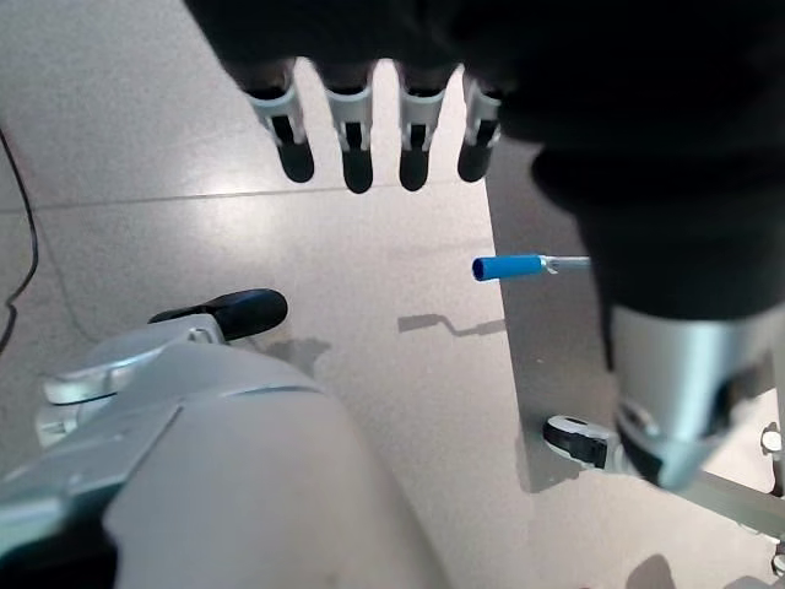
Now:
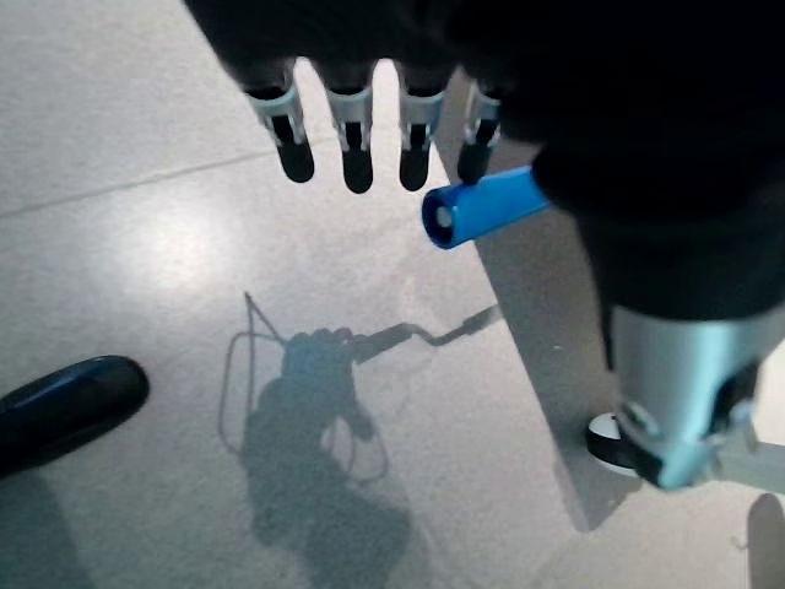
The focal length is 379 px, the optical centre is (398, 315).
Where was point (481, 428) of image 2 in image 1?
[471, 401]
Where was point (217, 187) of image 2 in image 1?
[340, 201]
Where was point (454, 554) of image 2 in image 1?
[433, 476]
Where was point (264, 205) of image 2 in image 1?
[365, 218]
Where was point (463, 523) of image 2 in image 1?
[443, 459]
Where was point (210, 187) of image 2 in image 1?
[336, 200]
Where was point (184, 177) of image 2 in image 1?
[323, 191]
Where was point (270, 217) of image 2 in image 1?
[367, 227]
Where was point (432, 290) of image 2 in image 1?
[460, 298]
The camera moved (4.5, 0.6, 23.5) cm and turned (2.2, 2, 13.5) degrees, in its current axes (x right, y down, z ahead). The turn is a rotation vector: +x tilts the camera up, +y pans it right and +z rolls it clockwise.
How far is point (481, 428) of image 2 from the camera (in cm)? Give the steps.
Same point in image 1: (471, 401)
Lens distortion: small
With the camera's turn undone = (471, 401) rotated by (-2.2, -2, -13.5) degrees = (478, 398)
Parallax in y = 398 - 428 = -30 px
Pixels from centre = 398 - 315 = 83 px
Depth = (focal length × move down - pixels from centre × move ahead) / parallax = (379 × 0.6 - 83 × 23.5) / (-30) = (227.4 - 1950.5) / (-30) = -1723.1 / (-30) = 57.4 cm
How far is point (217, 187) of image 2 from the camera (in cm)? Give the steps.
Same point in image 1: (340, 201)
Lens distortion: small
With the camera's turn undone = (340, 201) rotated by (-2.2, -2, -13.5) degrees = (304, 234)
Parallax in x = 304 - 217 = 87 px
Pixels from centre = 304 - 398 = -94 px
Depth = (focal length × move right - pixels from centre × move ahead) / parallax = (379 × 4.5 - (-94) × 23.5) / 87 = (1705.5 - (-2209)) / 87 = 3914.5 / 87 = 45.0 cm
